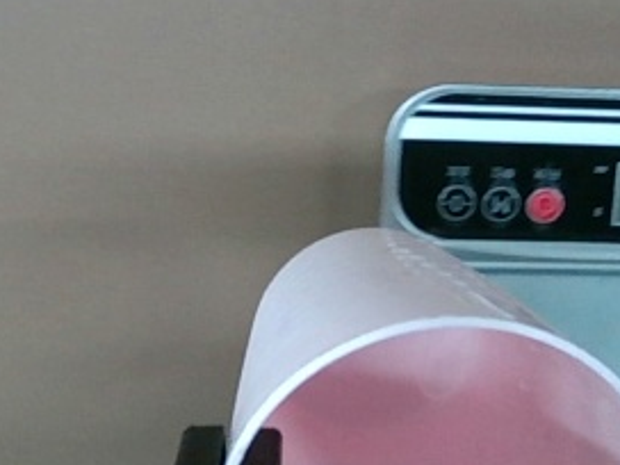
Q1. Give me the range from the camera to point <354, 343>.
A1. It's roughly 5.5 in from the lens.

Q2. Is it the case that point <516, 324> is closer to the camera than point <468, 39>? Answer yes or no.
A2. yes

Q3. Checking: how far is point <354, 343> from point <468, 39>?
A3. Straight line: 7.1 in.

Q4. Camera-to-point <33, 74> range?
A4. Estimated at 11.3 in.

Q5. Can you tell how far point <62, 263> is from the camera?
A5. The depth is 12.1 in.

